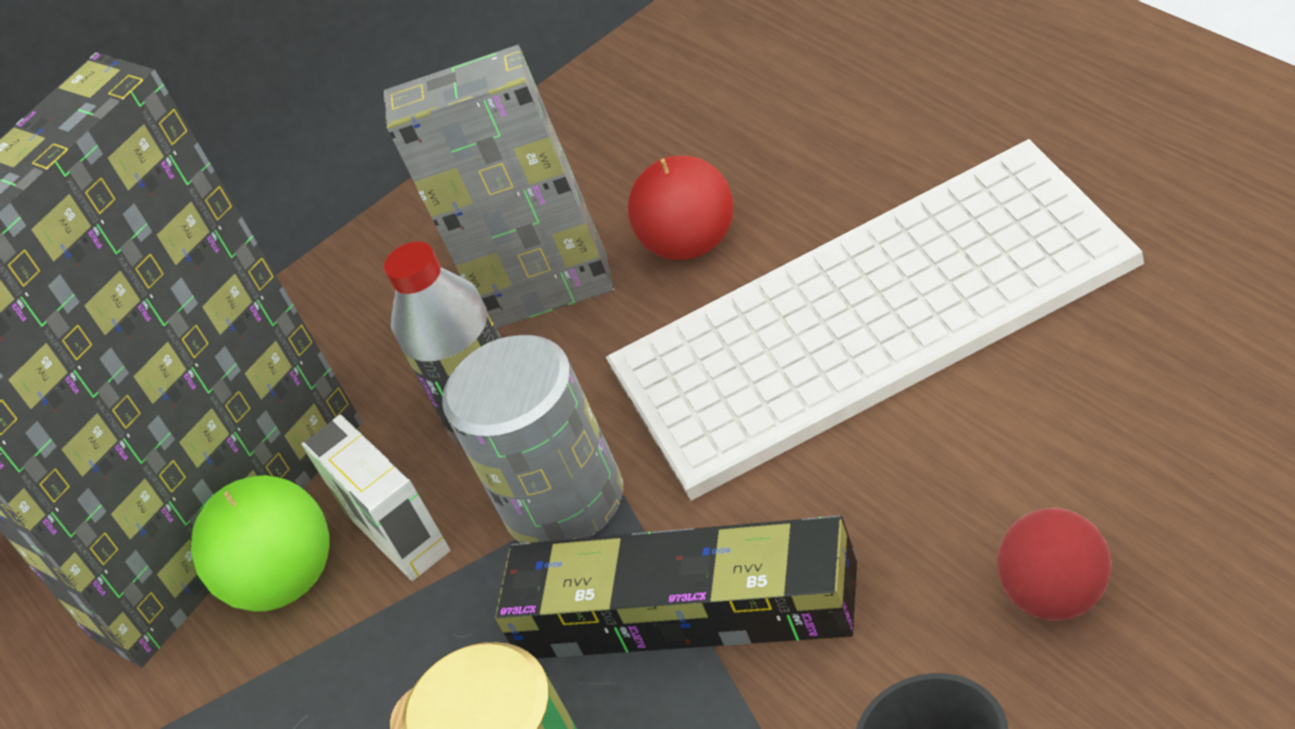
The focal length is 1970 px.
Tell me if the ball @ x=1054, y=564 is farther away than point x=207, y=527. Nope
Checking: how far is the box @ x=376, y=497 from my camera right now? 1.110 m
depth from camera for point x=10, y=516 1.078 m
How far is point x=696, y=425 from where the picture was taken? 1.148 m
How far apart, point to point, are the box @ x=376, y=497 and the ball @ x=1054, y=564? 0.382 m
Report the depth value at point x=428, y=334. 1.140 m
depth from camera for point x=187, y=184 1.095 m
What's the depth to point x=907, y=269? 1.186 m
